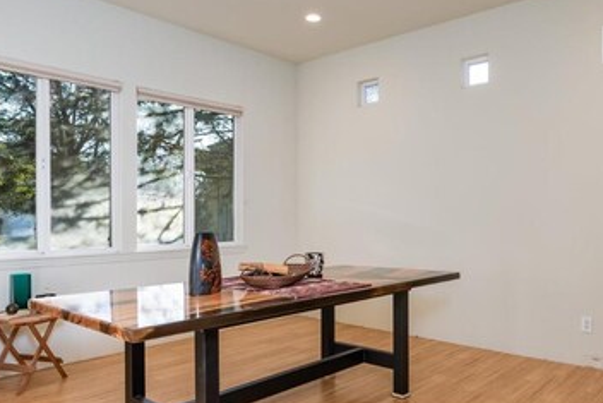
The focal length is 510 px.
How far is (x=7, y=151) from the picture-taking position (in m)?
4.05

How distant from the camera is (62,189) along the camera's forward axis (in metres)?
4.32

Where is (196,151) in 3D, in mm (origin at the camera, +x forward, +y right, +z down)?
(5267, -1045, -487)

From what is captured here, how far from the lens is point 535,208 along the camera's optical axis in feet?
13.5

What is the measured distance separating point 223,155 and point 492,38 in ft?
9.49

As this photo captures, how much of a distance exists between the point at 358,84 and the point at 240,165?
1557mm

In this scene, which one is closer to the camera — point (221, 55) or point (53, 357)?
point (53, 357)

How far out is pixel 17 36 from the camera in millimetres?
4046

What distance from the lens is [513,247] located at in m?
4.22

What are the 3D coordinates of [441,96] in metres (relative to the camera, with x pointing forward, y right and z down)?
(4.80, 1.34, -0.98)

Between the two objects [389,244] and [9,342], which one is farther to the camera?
[389,244]

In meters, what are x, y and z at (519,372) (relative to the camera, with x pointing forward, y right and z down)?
(3.66, 1.67, 1.30)

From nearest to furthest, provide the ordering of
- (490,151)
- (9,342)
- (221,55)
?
(9,342)
(490,151)
(221,55)

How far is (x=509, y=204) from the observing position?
14.0 feet

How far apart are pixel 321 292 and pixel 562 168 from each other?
8.40ft

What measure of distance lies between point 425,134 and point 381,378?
2414 millimetres

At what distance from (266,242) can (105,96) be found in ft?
7.40

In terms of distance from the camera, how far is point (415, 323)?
4856mm

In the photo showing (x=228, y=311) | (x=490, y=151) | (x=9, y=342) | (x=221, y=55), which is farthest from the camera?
(x=221, y=55)

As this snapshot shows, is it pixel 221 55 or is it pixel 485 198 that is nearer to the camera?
pixel 485 198

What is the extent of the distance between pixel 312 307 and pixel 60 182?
9.38 feet

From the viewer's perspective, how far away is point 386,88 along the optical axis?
5.27 meters

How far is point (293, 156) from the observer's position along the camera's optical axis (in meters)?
6.15
